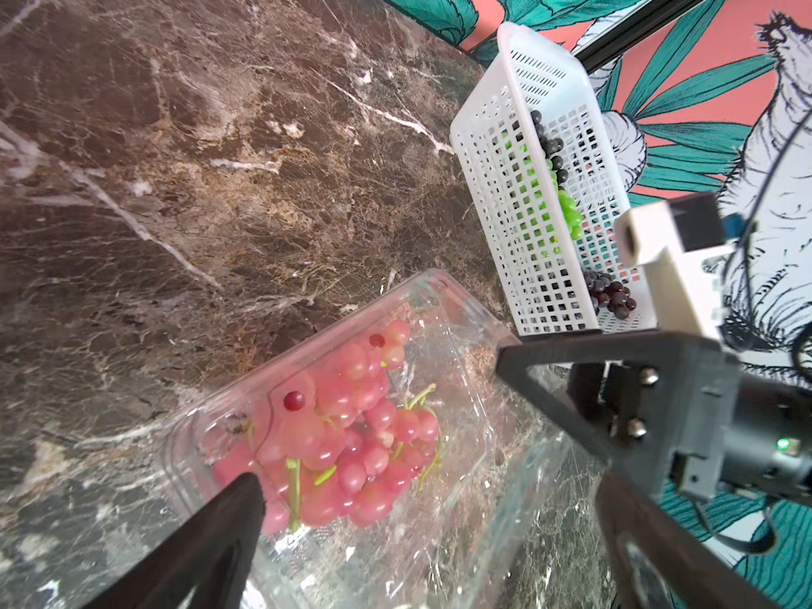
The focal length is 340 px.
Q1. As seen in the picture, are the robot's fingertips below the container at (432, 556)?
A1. no

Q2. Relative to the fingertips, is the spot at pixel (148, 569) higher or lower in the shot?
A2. lower

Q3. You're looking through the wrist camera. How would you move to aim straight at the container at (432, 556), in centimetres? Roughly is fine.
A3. 1 cm right / 20 cm down

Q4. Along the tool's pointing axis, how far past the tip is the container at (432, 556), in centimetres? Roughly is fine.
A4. approximately 9 cm

